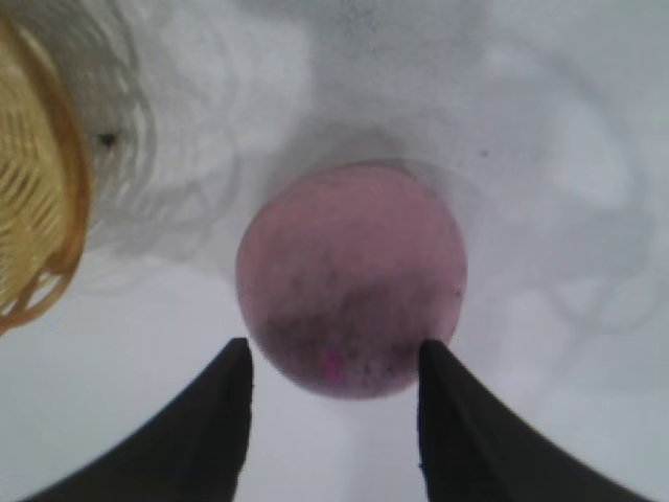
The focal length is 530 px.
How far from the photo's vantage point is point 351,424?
19.1cm

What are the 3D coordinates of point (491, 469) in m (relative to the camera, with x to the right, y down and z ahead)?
(0.021, 0.032, 0.075)

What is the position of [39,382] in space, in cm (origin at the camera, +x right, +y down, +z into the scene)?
(-10.7, 5.1, 19.3)

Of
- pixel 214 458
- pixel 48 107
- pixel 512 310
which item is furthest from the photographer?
pixel 512 310

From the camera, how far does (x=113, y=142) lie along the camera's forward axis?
15.1cm

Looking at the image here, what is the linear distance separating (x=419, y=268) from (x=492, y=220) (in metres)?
0.04

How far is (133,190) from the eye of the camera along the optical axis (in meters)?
0.16

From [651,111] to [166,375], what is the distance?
0.17m

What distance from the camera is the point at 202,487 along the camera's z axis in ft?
0.27

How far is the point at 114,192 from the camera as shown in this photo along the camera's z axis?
6.20 inches

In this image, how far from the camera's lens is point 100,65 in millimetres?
142

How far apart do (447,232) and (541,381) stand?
7.0 cm

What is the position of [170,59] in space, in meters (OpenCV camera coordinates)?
(-0.043, -0.047, 0.140)

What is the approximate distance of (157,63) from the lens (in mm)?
141

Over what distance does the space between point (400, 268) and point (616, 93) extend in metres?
0.07

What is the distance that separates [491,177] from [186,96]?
0.280ft

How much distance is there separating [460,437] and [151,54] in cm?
11.7

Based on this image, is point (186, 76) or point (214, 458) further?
point (186, 76)

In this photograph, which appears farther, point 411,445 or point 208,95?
point 411,445

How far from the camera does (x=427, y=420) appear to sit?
0.11 m

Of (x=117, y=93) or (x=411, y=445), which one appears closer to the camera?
(x=117, y=93)

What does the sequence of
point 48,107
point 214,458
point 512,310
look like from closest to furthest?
1. point 214,458
2. point 48,107
3. point 512,310

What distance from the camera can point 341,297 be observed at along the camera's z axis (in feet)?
0.39
